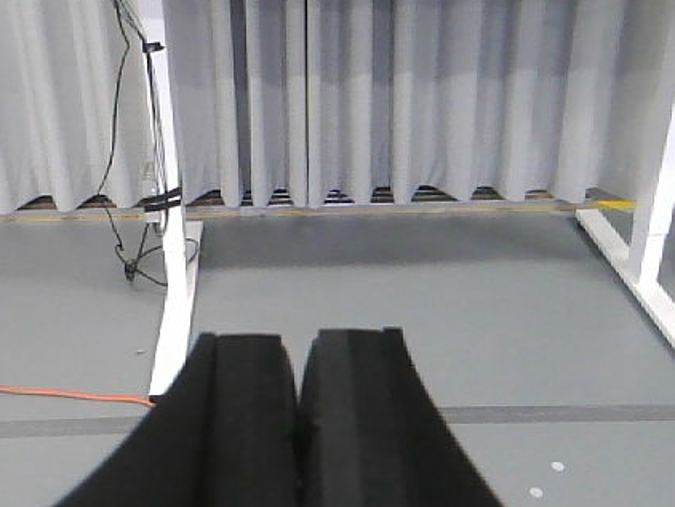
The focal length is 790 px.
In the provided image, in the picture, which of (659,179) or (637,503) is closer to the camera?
(637,503)

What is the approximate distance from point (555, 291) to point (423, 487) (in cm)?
181.2

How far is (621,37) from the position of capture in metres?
2.013

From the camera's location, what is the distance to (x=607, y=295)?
1.832m

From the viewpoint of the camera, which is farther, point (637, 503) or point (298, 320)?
point (298, 320)

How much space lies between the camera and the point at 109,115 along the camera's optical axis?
1.966 m

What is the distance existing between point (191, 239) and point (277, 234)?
229mm

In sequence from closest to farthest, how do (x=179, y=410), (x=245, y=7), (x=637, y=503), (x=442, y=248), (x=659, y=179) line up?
(x=179, y=410) → (x=637, y=503) → (x=659, y=179) → (x=245, y=7) → (x=442, y=248)

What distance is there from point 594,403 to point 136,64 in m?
1.310

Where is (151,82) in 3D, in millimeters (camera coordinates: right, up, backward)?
(-357, 327, -1466)

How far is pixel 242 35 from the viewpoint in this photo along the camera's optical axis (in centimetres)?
189.7

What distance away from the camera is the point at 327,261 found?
6.359ft

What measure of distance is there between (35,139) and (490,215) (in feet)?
4.032

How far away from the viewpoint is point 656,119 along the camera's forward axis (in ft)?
5.489

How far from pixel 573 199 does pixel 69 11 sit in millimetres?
1414

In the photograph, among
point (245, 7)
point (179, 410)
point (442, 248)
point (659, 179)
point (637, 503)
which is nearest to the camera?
point (179, 410)

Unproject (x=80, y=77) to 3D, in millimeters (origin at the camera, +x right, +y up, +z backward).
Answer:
(-658, 450, -1957)

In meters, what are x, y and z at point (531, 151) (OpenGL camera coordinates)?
(0.525, 0.278, -2.141)

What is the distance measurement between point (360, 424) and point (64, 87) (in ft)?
6.635

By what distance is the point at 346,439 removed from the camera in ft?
0.323

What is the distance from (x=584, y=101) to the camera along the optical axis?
2050mm

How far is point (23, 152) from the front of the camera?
80.20 inches

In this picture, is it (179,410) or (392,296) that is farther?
(392,296)
